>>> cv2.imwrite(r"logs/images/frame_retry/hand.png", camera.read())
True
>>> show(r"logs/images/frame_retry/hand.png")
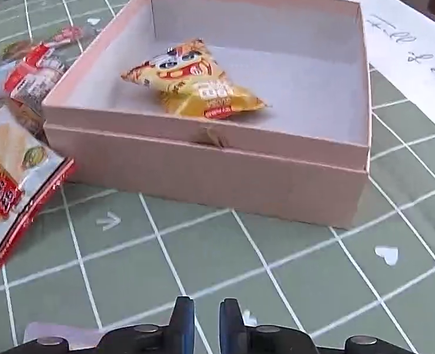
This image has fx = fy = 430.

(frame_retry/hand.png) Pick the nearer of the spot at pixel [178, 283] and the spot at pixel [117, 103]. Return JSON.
{"result": "spot at pixel [178, 283]"}
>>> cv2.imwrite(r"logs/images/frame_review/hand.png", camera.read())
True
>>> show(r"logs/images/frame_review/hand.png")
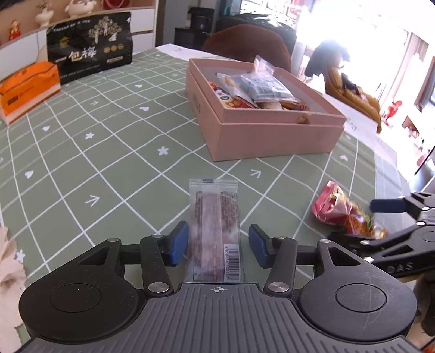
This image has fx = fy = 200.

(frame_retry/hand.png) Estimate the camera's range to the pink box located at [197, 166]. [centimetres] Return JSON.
{"result_cm": 25.8}
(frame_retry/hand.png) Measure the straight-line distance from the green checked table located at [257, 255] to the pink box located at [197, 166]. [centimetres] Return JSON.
{"result_cm": 6.3}
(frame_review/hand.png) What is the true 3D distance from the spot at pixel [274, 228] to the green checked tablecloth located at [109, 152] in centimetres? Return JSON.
{"result_cm": 20.3}
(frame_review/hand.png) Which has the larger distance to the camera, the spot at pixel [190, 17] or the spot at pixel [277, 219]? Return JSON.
{"result": "spot at pixel [190, 17]"}
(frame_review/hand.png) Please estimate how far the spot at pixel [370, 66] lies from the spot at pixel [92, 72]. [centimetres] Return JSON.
{"result_cm": 493.0}
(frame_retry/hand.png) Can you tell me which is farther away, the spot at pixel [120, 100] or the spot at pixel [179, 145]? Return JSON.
{"result": "spot at pixel [120, 100]"}
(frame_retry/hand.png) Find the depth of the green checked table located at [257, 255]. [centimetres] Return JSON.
{"result_cm": 25.7}
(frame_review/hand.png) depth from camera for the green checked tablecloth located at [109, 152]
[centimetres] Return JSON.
{"result_cm": 21.9}
